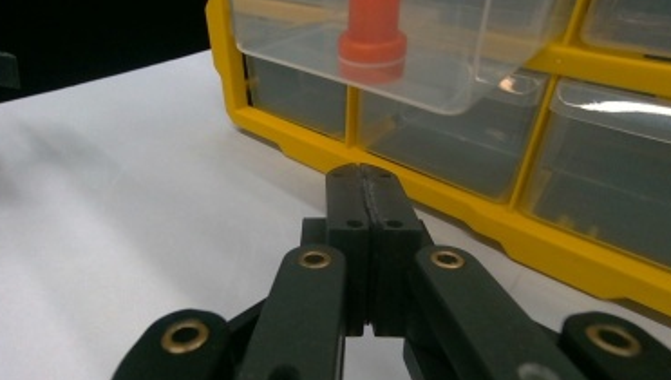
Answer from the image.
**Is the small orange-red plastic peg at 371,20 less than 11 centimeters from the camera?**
no

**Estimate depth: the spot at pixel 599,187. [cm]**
19.6 centimeters

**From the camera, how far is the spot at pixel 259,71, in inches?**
12.8 inches

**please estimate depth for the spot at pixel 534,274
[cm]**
22.7 centimeters

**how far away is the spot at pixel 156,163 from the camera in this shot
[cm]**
32.2 centimeters

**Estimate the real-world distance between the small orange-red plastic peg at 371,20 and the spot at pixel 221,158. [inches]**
8.8 inches

